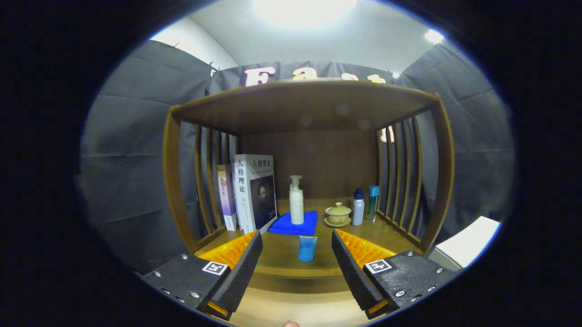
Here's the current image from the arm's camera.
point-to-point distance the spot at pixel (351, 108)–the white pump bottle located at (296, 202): 32.8 cm
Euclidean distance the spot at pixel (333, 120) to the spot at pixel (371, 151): 23.2 cm
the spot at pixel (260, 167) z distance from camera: 40.4 cm
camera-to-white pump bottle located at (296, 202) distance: 43.6 cm
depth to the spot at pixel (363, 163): 50.6 cm
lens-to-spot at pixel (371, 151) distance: 49.8 cm
